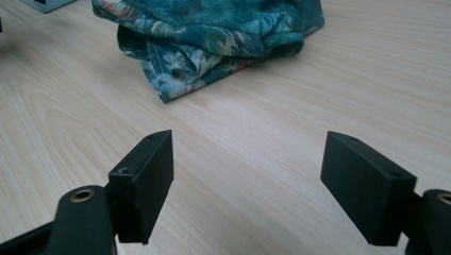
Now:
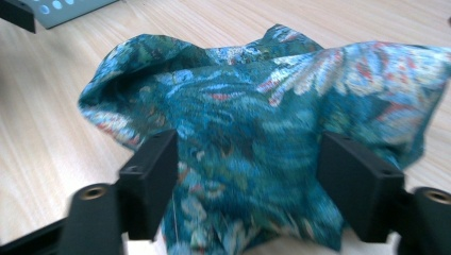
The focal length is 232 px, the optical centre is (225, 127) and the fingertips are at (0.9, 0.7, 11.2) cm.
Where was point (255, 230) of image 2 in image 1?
[215, 60]
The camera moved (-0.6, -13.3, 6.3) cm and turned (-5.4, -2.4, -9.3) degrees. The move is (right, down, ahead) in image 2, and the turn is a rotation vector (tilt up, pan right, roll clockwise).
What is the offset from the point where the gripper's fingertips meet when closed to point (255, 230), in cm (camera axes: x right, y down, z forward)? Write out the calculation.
Match in image 1: (215, 60)
Lens distortion: small
With the camera's turn undone = (215, 60) rotated by (5.4, 2.4, 9.3) degrees = (238, 36)
Shift in y = 36 - 230 = -194 px
Pixels from centre = 36 - 127 = -91 px
Depth = (focal length * move down - pixels from centre * move ahead) / shift = (232 * (-13.3) - (-91) * 6.3) / (-194) = (-3085.6 - (-573.3)) / (-194) = -2512.3 / (-194) = 13.0 cm
Right of the camera = (x - centre x) * depth / focal length = (255 - 225) * 13.0 / 232 = 1.7 cm
Down from the camera = (y - centre y) * depth / focal length = (230 - 127) * 13.0 / 232 = 5.8 cm
Offset = (right, down, depth) - fingertips = (1.7, 5.8, 13.0) - (0.9, 0.7, 11.2) = (0.8, 5.1, 1.8) cm
Between the fingers? no
